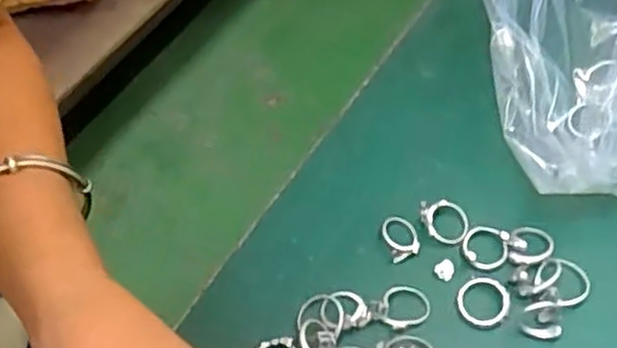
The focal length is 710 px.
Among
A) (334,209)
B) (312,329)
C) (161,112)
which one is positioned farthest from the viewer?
(161,112)

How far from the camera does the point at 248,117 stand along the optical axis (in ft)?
4.159

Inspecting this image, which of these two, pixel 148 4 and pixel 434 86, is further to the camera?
pixel 148 4

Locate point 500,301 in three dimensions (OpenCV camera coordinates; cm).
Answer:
(8.5, 5.7, 31.8)

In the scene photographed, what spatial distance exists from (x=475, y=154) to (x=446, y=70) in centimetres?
5.3

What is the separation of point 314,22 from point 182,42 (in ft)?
0.813

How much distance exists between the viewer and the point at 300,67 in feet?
4.266

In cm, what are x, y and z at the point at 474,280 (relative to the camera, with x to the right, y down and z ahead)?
(7.5, 4.8, 32.4)

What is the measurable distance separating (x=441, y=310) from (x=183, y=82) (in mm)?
1014

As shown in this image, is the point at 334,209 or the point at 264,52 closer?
the point at 334,209

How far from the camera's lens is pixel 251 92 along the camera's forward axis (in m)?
1.278

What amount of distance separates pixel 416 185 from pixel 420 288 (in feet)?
0.177

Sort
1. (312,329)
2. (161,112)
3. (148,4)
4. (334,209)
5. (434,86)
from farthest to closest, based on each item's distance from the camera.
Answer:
(161,112) > (148,4) > (434,86) > (334,209) > (312,329)

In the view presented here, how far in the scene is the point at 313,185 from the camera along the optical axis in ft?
1.148

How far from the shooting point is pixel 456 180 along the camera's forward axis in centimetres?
35.7

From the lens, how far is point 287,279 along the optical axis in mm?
329

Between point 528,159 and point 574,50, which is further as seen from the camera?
point 574,50

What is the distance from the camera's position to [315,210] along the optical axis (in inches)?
13.53

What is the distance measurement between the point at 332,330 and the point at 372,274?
36mm

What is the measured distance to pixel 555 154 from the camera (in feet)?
1.054

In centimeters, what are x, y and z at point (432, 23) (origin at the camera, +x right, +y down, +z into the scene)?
(7.1, -8.6, 41.1)

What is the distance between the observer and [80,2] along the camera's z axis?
105.1 cm

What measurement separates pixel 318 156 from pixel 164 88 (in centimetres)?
95.2
